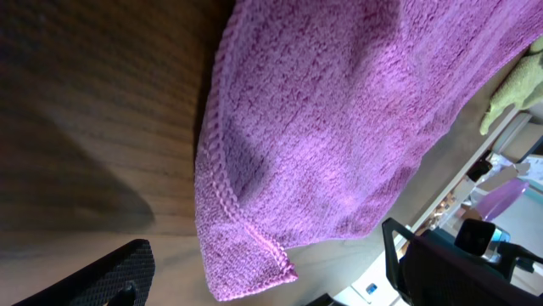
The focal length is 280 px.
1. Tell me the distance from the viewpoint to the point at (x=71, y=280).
That's 0.066 meters.
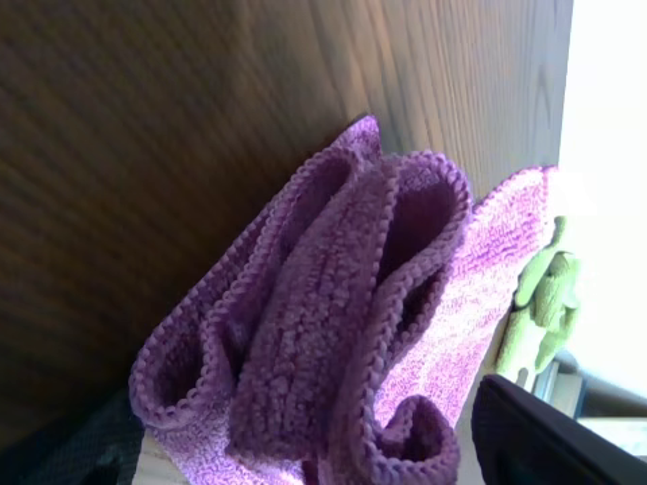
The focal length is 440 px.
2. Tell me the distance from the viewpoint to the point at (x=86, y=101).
That's 0.073 meters.
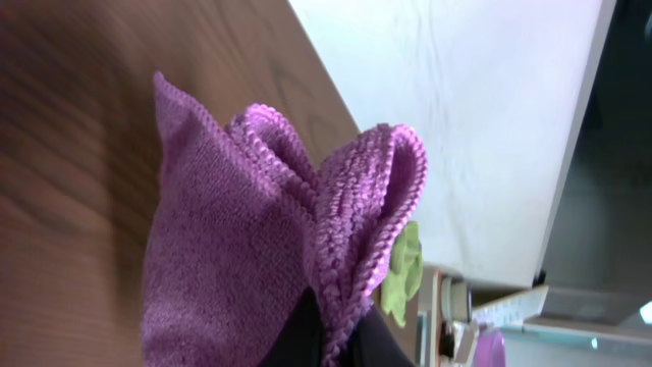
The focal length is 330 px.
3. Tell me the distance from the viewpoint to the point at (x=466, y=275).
That's 1.405 meters.
